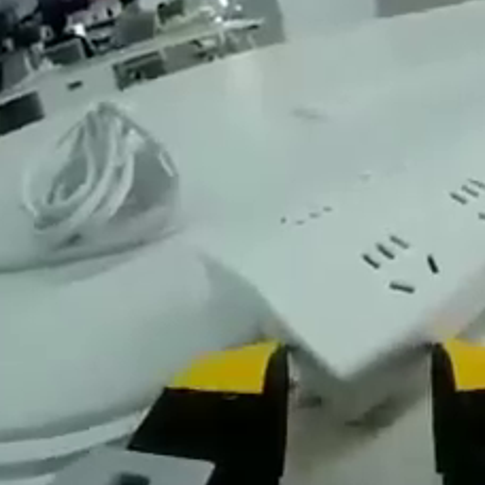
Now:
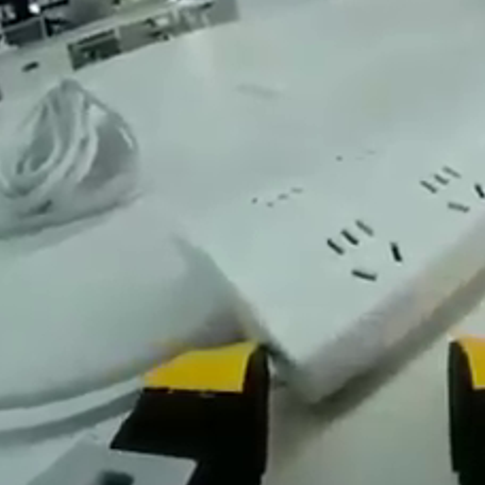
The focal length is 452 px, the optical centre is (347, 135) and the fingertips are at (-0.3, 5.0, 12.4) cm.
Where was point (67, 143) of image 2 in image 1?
[100, 171]
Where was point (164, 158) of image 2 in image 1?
[204, 187]
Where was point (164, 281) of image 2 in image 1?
[195, 306]
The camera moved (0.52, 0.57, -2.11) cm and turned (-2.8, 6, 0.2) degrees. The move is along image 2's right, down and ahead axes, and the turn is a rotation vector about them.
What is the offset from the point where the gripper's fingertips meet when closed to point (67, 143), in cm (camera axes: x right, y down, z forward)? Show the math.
Match in image 1: (100, 171)
Lens distortion: too large to triangulate
Depth by eye: about 24.8 cm
Right of the camera: about -17.9 cm
Down from the camera: about 0.5 cm
From the fingertips = (right, down, depth) - fingertips = (-17.9, 0.5, 24.8) - (-0.3, 5.0, 12.4) = (-17.6, -4.5, 12.4) cm
Between the fingers? no
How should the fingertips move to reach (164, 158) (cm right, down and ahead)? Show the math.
Match in image 1: (204, 187)
Lens distortion: too large to triangulate
Depth by eye: about 29.2 cm
Right of the camera: about -12.6 cm
Down from the camera: about 1.6 cm
From the fingertips = (right, down, depth) - fingertips = (-12.6, 1.6, 29.2) - (-0.3, 5.0, 12.4) = (-12.3, -3.4, 16.8) cm
Between the fingers? no
